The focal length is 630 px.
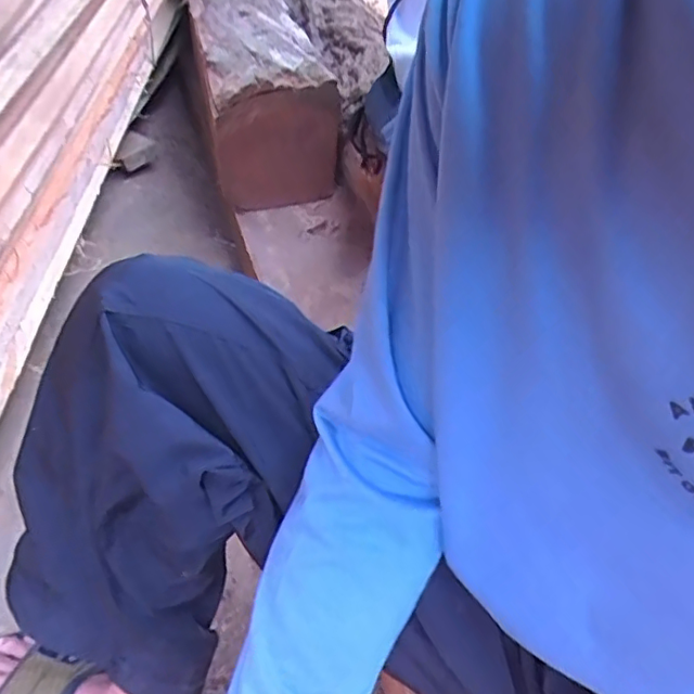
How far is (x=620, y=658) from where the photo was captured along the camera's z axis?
0.316 meters

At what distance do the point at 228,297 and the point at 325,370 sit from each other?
3.25 inches

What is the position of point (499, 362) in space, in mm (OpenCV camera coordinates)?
(70, 7, 287)

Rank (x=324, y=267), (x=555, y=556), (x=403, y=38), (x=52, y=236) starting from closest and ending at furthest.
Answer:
(x=555, y=556) < (x=403, y=38) < (x=52, y=236) < (x=324, y=267)

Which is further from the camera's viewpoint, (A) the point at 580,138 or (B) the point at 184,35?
(B) the point at 184,35

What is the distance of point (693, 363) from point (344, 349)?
0.840ft

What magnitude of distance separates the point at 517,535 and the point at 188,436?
0.197 metres

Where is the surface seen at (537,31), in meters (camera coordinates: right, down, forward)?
(0.067, -0.111, 0.222)

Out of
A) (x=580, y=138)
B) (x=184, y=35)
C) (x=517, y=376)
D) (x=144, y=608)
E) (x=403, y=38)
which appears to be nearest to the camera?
(x=580, y=138)

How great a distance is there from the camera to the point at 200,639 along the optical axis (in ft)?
1.727

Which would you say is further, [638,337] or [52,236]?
[52,236]

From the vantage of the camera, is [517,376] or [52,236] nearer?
[517,376]

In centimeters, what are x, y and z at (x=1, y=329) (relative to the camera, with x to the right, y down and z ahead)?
(-39.5, -2.0, 71.9)

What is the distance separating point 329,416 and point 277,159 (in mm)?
710

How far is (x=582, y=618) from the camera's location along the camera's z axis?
0.326 metres

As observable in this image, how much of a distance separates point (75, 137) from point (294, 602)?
0.812 meters

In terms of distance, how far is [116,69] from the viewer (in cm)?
105.9

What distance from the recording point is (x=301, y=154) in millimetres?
1008

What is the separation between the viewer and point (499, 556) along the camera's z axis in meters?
0.350

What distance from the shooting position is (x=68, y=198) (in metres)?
0.886

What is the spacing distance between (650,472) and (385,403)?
5.00 inches

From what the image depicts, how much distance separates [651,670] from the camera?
0.303 meters

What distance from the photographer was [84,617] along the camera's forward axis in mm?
518
